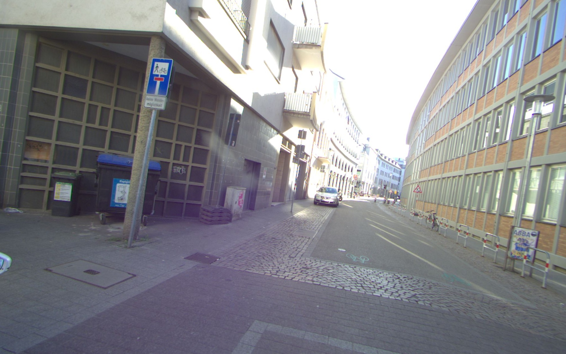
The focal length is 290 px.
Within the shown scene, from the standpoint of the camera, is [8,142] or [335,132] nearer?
[8,142]

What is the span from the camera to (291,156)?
17.5 meters

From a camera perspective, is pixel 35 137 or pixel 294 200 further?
pixel 294 200

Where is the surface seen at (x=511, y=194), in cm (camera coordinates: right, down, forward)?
(994, 41, 1274)

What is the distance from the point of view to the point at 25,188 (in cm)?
624

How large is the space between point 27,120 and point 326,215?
40.5ft

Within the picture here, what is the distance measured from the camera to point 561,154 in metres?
9.70

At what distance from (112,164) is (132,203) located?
55.8 inches

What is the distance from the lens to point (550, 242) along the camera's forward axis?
9.63 meters

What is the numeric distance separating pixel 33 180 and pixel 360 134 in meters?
71.2

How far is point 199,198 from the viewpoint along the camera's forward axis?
8.28m

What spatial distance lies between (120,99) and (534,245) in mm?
11516

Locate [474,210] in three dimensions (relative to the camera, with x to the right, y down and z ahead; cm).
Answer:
(1024, 134, 1565)

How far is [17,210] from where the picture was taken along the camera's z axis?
6.20 meters

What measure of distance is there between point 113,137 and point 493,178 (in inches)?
630

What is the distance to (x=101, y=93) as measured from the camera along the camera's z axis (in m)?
6.84

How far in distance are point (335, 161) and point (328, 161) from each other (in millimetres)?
19151

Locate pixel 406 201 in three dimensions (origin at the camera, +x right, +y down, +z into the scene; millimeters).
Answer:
(17781, 2388, 42242)

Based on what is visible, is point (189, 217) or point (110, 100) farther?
point (189, 217)

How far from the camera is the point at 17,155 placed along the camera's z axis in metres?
6.11

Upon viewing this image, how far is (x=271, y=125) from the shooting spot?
12236 mm

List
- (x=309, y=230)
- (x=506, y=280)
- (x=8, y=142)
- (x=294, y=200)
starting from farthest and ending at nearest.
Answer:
(x=294, y=200), (x=309, y=230), (x=506, y=280), (x=8, y=142)

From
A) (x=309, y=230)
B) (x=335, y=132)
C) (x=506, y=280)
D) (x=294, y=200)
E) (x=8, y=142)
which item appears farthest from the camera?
(x=335, y=132)
